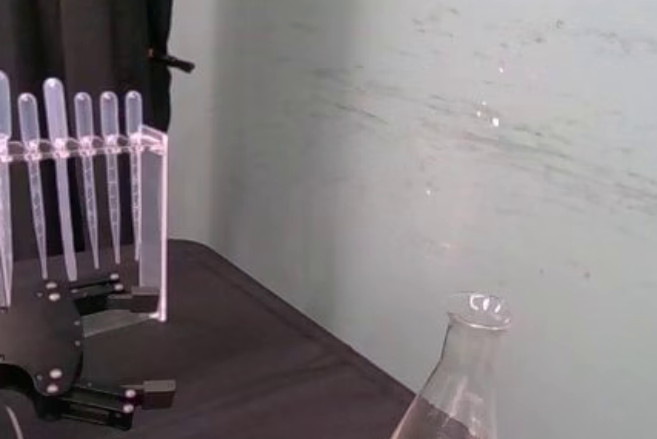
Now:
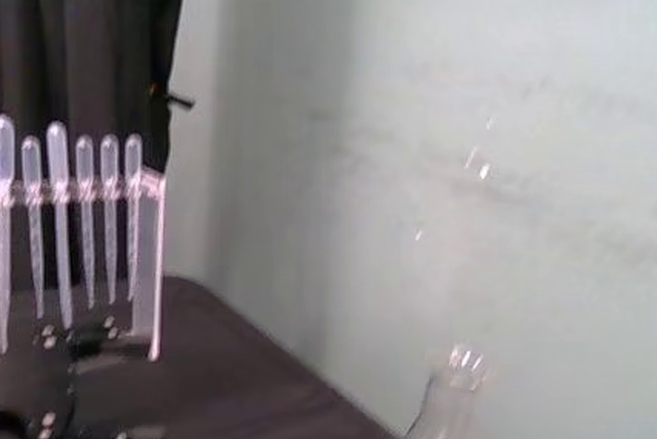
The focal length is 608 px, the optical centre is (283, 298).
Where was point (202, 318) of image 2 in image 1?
[209, 280]
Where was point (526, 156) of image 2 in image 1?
[540, 104]
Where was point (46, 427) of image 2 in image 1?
[55, 380]
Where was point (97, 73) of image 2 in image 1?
[94, 33]
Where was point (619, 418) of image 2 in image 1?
[637, 370]
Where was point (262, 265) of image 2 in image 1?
[268, 232]
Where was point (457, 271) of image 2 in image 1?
[469, 228]
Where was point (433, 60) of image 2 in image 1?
[440, 9]
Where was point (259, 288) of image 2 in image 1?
[265, 256]
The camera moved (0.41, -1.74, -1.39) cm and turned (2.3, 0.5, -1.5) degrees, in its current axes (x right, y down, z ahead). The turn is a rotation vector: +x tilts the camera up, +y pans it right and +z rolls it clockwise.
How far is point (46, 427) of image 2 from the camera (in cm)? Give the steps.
Same point in image 1: (55, 380)
Lens distortion: small
Corrected for the turn = (55, 380) rotated by (-2.3, -0.5, 1.5) degrees = (45, 399)
Shift in y = 399 - 427 = -28 px
Pixels from centre = 399 - 298 = 101 px
Depth = (focal length × move down - pixels from centre × move ahead) / shift = (608 × (-1.74) - 101 × (-1.39)) / (-28) = (-1057.92 - (-140.39)) / (-28) = -917.53 / (-28) = 32.8 cm
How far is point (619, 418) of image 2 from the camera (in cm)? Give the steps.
Same point in image 1: (637, 370)
Lens distortion: small
Corrected for the turn = (637, 370) rotated by (-2.3, -0.5, 1.5) degrees = (630, 404)
Shift in y = 404 - 418 = -14 px
Pixels from centre = 404 - 298 = 106 px
Depth = (focal length × move down - pixels from centre × move ahead) / shift = (608 × (-1.74) - 106 × (-1.39)) / (-14) = (-1057.92 - (-147.34)) / (-14) = -910.58 / (-14) = 65.0 cm
